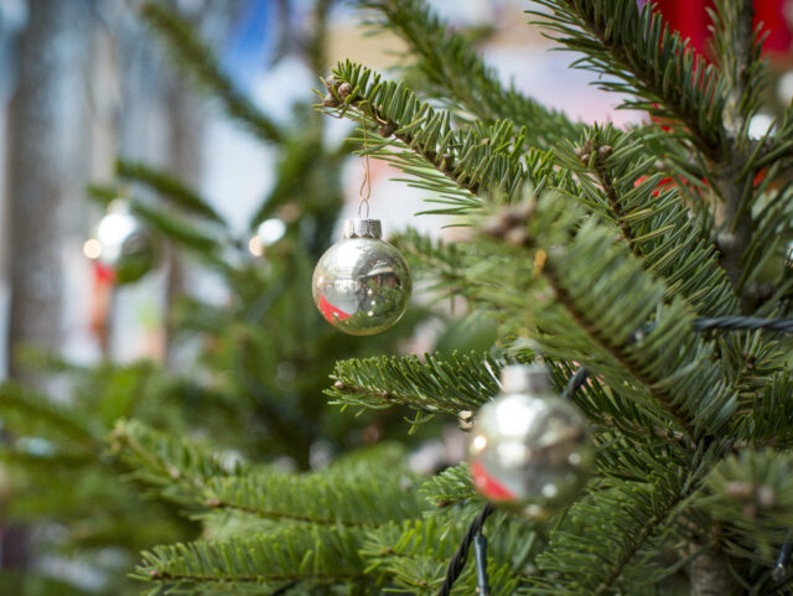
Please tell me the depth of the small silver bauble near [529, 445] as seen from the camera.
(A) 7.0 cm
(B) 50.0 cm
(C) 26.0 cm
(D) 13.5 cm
C
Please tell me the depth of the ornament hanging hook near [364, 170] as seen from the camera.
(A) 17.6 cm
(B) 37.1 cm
B
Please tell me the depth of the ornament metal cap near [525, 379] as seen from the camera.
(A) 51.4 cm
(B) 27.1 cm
B
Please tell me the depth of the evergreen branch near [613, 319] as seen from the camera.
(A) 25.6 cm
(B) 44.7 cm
A
